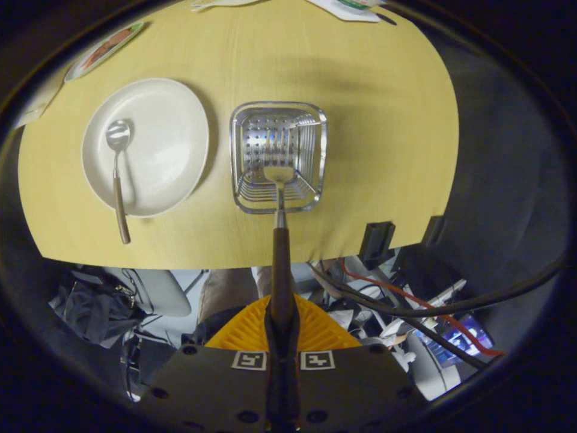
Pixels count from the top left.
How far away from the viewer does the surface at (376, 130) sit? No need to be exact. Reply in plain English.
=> From the lens, the surface at (376, 130) is about 24 cm away.
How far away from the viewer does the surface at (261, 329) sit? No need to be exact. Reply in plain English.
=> From the lens, the surface at (261, 329) is about 9 cm away.
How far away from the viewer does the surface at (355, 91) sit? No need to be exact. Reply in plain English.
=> From the lens, the surface at (355, 91) is about 21 cm away.
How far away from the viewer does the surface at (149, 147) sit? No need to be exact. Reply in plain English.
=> From the lens, the surface at (149, 147) is about 19 cm away.
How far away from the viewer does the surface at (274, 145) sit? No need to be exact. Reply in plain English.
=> From the lens, the surface at (274, 145) is about 23 cm away.
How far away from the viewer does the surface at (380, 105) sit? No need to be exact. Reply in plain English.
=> From the lens, the surface at (380, 105) is about 22 cm away.
